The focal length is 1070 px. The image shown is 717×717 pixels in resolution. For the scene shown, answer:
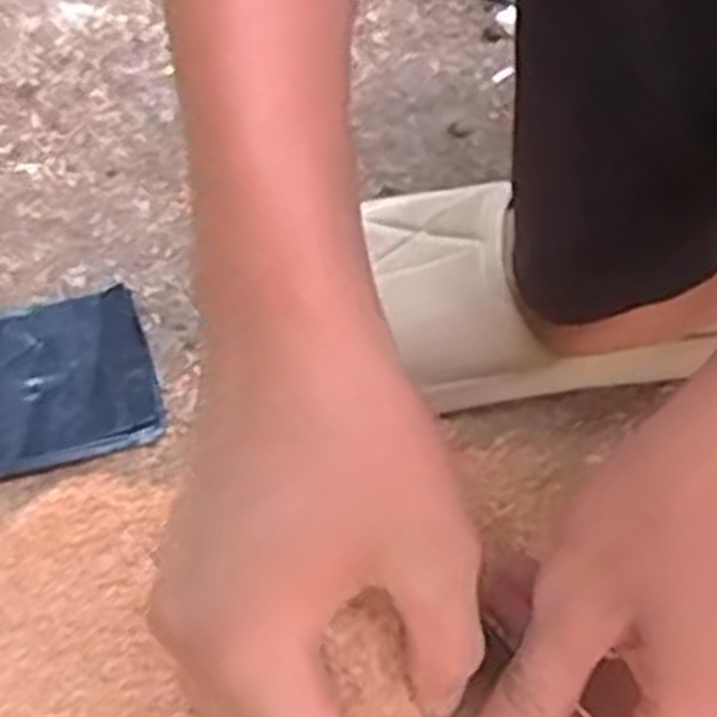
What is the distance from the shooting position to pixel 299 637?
0.269 metres

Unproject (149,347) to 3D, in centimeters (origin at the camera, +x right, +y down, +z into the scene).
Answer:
(-10.1, -0.6, 52.6)

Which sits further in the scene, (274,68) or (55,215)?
(55,215)

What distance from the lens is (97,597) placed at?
44.8 centimetres

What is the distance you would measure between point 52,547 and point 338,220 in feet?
0.845

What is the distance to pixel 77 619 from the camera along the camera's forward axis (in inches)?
17.26

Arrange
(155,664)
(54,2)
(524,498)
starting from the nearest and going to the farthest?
(155,664), (524,498), (54,2)

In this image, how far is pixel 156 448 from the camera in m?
0.498

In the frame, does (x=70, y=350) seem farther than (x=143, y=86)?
No

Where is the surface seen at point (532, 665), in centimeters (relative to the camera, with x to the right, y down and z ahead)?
(4.7, 8.2, 28.6)

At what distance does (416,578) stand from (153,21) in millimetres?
475

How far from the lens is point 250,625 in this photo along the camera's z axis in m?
0.266

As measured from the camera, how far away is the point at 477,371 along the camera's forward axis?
46.4cm

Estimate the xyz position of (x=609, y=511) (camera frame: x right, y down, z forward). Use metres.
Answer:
(0.064, 0.039, 0.271)

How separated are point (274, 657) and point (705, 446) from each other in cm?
11.9

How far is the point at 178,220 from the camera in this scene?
1.881 ft

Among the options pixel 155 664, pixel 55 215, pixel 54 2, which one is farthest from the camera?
pixel 54 2

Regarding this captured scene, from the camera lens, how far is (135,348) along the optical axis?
51.2 cm

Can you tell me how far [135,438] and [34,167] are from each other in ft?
0.607

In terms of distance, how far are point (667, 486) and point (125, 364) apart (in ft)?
1.006

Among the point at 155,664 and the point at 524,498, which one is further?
the point at 524,498

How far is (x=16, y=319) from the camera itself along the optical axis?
52.5 centimetres
